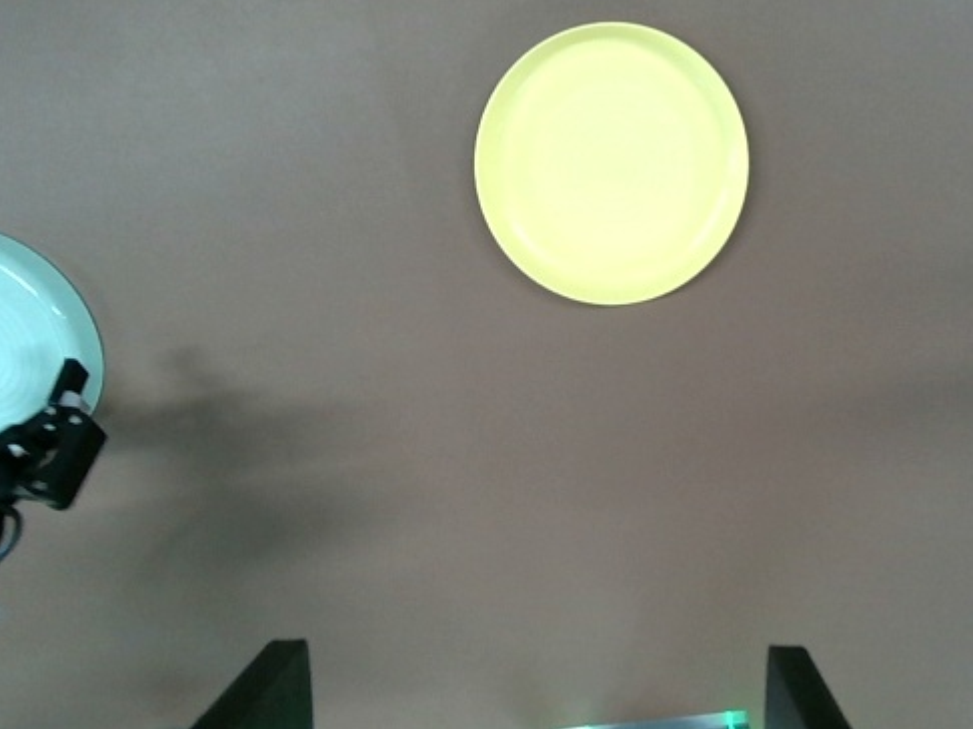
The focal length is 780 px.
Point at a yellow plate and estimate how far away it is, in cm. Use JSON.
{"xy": [613, 163], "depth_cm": 53.4}
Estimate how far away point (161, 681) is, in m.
0.70
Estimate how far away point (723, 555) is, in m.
0.63
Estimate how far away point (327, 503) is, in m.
0.63
